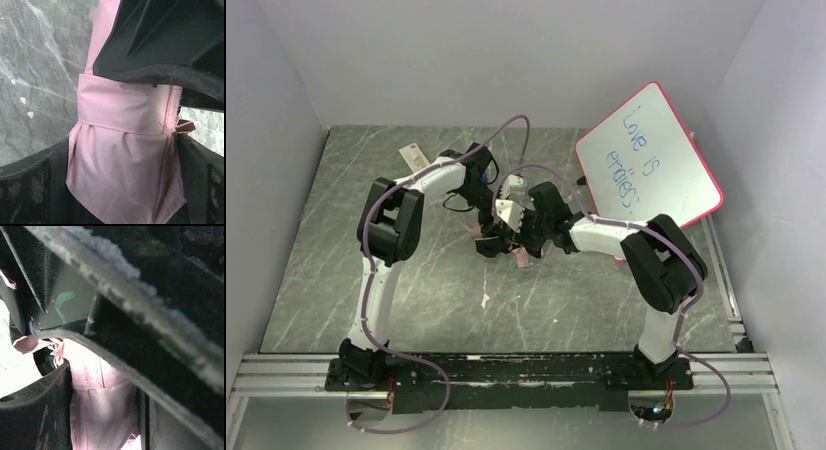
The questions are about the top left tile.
Q1. depth of the compact pink-and-black folding umbrella near (x=124, y=163)
(Unit: centimeters) A rough figure will do.
A1. 11 centimeters

